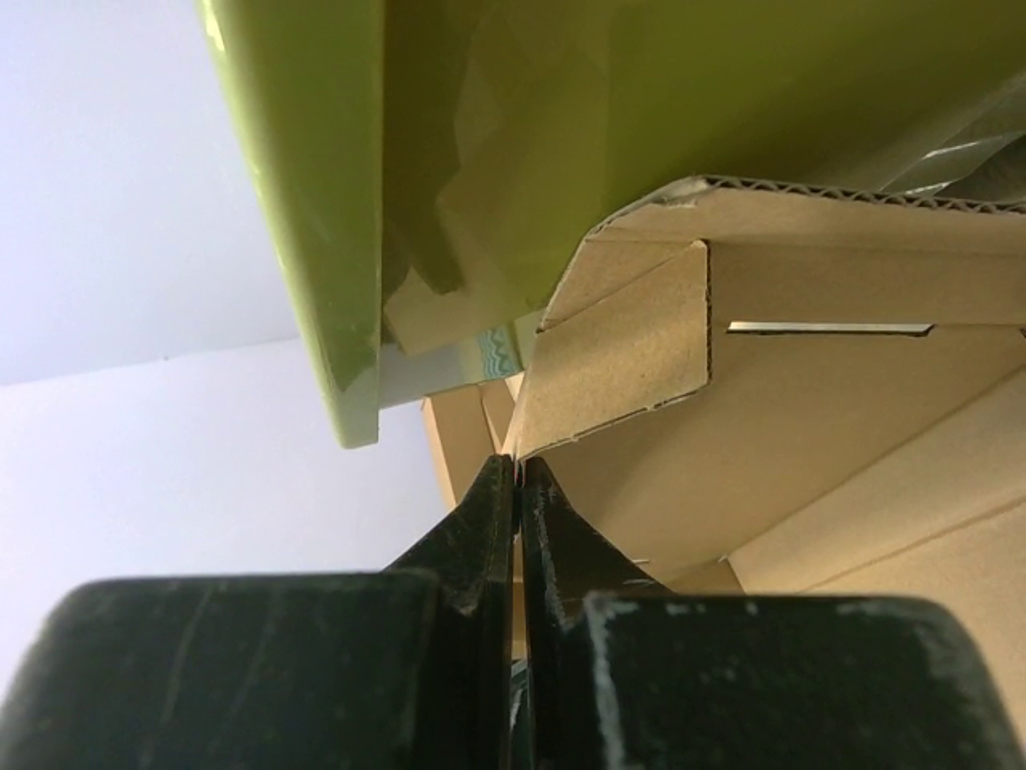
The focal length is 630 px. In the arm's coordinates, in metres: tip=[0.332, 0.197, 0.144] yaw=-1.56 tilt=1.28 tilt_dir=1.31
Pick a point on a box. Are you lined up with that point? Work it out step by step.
Box: at (775, 385)
Going straight down, the gripper lands at: (714, 429)
Error right in the picture ~ 0.005 m
Error up in the picture ~ 0.016 m
Picture right, in the arm's axes = (cos(yaw), sin(yaw)) = (cos(-1.56), sin(-1.56)) = (0.011, -1.000)
Picture up, in the arm's axes = (-sin(yaw), cos(yaw)) = (1.000, 0.011)
Move = error right * picture right + error up * picture up = 0.005 * (0.011, -1.000) + 0.016 * (1.000, 0.011) = (0.016, -0.005) m
Goal = tip + move = (0.332, 0.197) + (0.016, -0.005) = (0.348, 0.192) m
Length of the move = sqrt(0.016**2 + (-0.005)**2) = 0.017 m
Lined up (within 0.02 m)? 0.017 < 0.02, so yes
